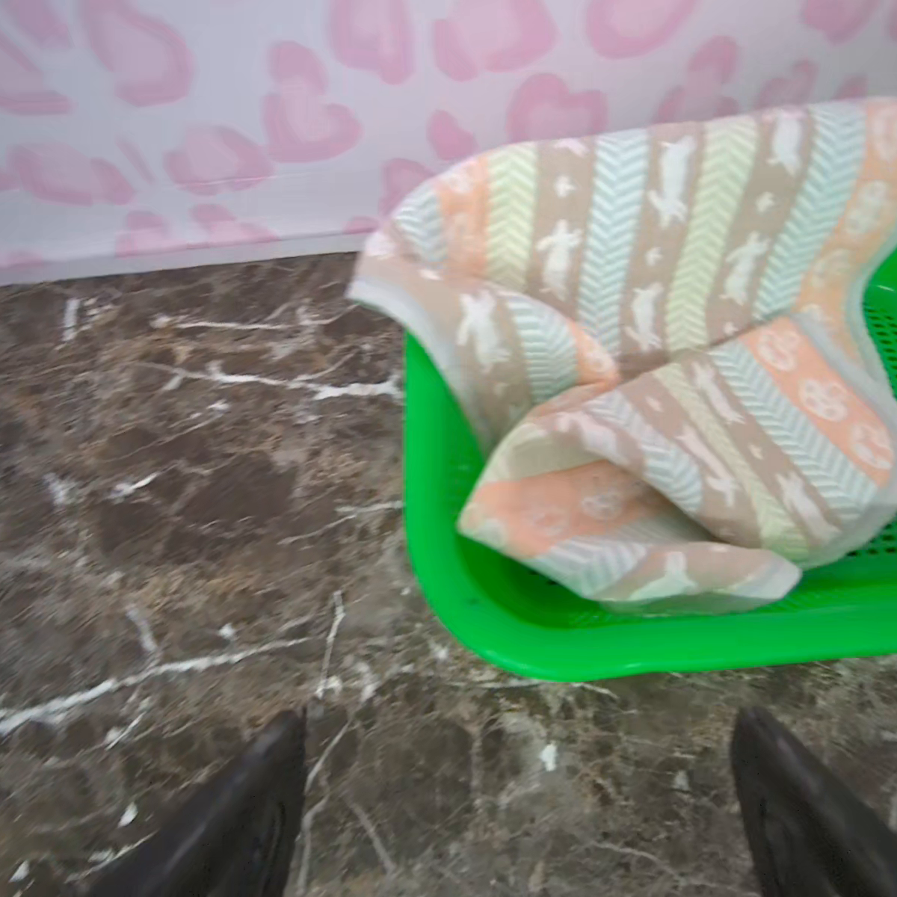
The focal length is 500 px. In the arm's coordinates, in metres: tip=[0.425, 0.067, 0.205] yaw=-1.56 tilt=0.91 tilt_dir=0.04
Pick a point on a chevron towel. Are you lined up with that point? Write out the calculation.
Chevron towel: pixel (623, 282)
Spot straight below the gripper: (527, 715)
Gap right in the image ≈ 0.068 m
Gap up in the image ≈ 0.235 m
Image right, in the arm's axes = (cos(yaw), sin(yaw)) = (cos(-1.56), sin(-1.56)) = (0.011, -1.000)
Image up, in the arm's axes = (-sin(yaw), cos(yaw)) = (1.000, 0.011)
Move = gap right × image right + gap up × image up = 0.068 × (0.011, -1.000) + 0.235 × (1.000, 0.011) = (0.236, -0.065) m
Goal = tip + move = (0.425, 0.067) + (0.236, -0.065) = (0.661, 0.002) m
Distance to move = √(0.236² + (-0.065)²) = 0.245 m
Lined up (within 0.02 m)? 0.245 ≥ 0.02, so no
